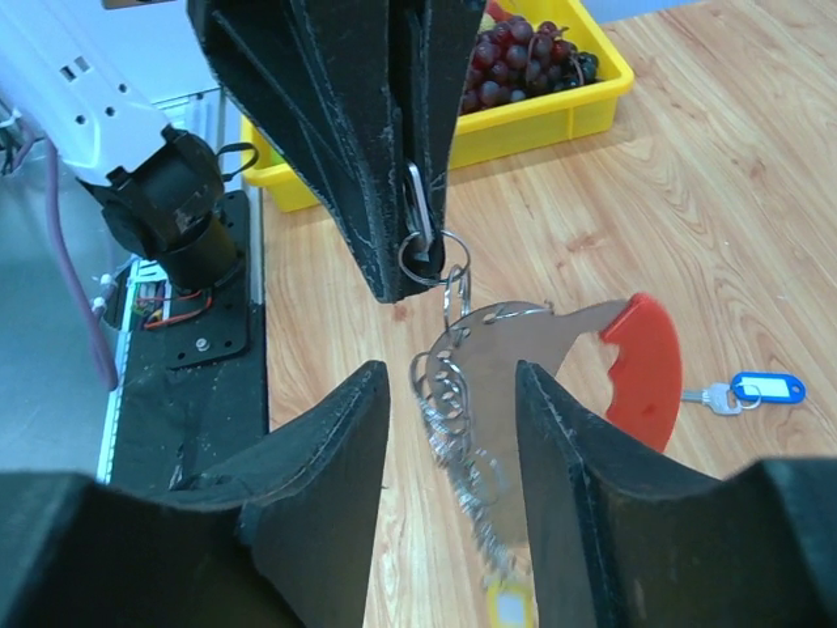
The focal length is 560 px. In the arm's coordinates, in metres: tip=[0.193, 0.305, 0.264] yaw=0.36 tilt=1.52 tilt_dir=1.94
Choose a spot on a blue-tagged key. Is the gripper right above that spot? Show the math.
Blue-tagged key: pixel (763, 387)
Going straight down, the gripper lands at: (485, 580)
Offset right in the image ≈ 0.199 m
Offset up in the image ≈ 0.119 m
Image right, in the arm's axes = (cos(yaw), sin(yaw)) = (cos(0.36), sin(0.36)) = (0.936, 0.352)
Image up, in the arm's axes = (-sin(yaw), cos(yaw)) = (-0.352, 0.936)
Move = offset right * image right + offset up * image up = 0.199 * (0.936, 0.352) + 0.119 * (-0.352, 0.936) = (0.144, 0.181) m
Goal = tip + move = (0.193, 0.305) + (0.144, 0.181) = (0.337, 0.486) m
Length of the move = sqrt(0.144^2 + 0.181^2) = 0.231 m
Lined up (within 0.02 m)? 0.231 >= 0.02, so no
